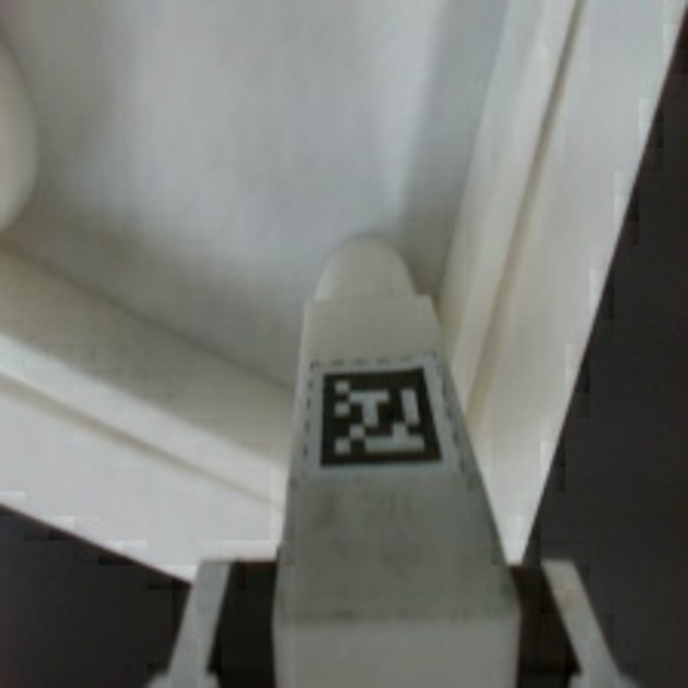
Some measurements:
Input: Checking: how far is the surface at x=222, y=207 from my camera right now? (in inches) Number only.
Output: 6
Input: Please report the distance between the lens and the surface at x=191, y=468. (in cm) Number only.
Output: 13
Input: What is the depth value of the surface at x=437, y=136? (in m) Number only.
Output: 0.14
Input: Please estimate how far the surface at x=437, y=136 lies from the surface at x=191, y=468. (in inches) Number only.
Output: 3
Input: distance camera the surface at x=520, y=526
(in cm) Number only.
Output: 13
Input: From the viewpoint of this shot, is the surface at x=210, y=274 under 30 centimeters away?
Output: Yes
